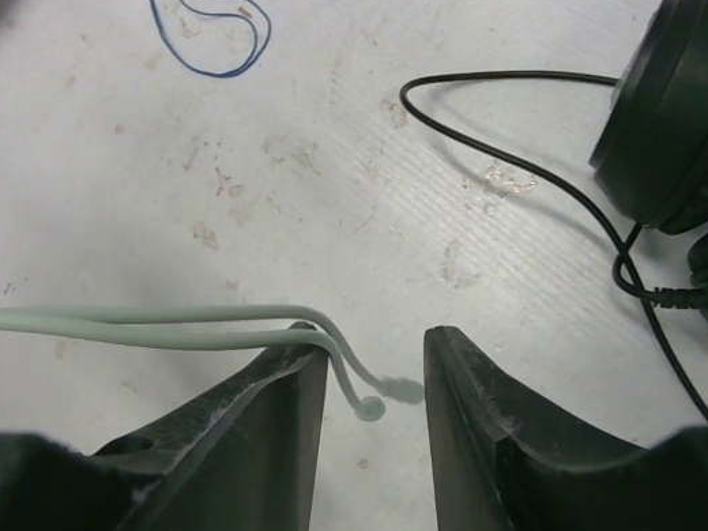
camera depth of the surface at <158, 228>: 36.8 cm.
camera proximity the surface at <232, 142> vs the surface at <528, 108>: The surface at <528, 108>.
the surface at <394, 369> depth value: 30.5 cm.
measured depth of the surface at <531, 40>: 30.2 cm.
